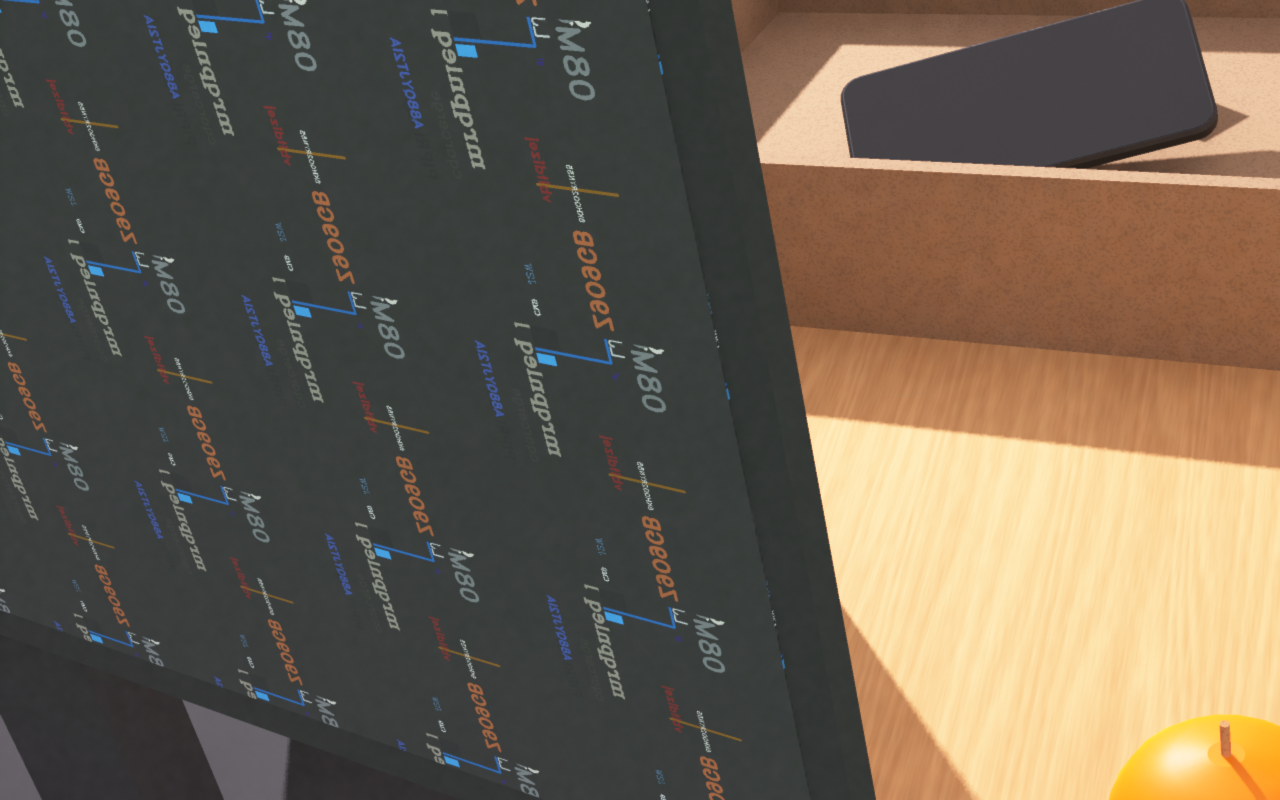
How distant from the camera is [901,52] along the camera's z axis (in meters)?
1.021

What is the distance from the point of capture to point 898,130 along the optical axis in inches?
35.01

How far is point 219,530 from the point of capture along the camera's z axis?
454mm

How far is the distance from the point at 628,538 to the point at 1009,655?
0.296 meters

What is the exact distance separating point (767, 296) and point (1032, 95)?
0.583 m

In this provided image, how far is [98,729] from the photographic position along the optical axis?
573 mm

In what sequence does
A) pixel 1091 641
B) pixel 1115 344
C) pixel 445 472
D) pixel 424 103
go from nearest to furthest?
pixel 424 103, pixel 445 472, pixel 1091 641, pixel 1115 344

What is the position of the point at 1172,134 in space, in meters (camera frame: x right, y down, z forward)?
(0.222, -0.111, 0.845)

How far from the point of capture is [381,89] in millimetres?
342

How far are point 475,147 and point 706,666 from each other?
10.9 cm

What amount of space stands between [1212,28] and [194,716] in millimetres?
591

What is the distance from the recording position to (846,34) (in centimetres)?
105.3

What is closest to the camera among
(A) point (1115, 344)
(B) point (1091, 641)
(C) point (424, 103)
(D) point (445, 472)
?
(C) point (424, 103)

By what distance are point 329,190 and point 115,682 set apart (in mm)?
252

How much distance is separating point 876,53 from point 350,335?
68.3 centimetres

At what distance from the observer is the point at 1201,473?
695 millimetres

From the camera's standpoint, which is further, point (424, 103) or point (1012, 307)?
point (1012, 307)

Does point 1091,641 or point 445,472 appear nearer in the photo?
point 445,472

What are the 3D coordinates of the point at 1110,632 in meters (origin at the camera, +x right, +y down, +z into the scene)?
(0.148, 0.073, 0.637)

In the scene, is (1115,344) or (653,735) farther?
(1115,344)

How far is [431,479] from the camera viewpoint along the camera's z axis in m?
0.397

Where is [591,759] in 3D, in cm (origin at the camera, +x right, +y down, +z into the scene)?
(-1.0, 7.5, 42.1)

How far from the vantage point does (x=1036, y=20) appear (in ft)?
3.351
